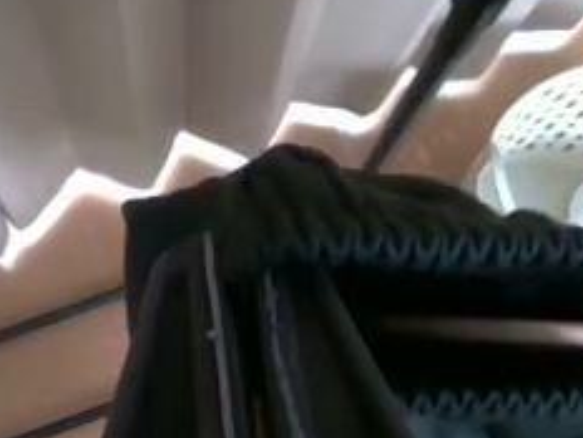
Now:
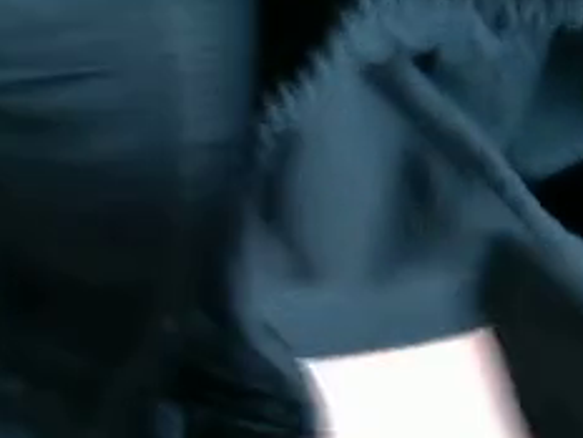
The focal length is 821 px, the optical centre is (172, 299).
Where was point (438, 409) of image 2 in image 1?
out of view
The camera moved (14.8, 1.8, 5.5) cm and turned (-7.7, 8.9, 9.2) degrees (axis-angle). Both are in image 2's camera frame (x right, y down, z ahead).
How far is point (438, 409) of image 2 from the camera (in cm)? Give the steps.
Same point in image 1: out of view, so can't triangulate
Depth by eye: about 128.6 cm
